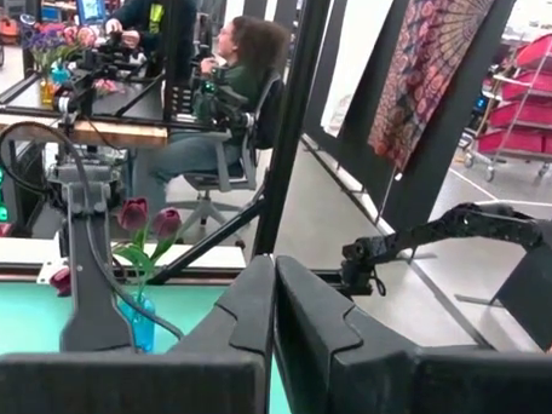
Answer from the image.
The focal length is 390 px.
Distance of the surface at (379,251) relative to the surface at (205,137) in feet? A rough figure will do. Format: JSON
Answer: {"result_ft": 4}
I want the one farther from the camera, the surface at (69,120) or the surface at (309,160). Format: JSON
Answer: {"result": "surface at (309,160)"}
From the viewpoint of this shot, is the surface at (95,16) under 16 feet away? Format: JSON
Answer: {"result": true}
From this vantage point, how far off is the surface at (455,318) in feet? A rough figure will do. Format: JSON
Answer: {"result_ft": 8}
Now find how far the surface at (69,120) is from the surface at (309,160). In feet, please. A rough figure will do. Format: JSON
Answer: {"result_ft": 10}
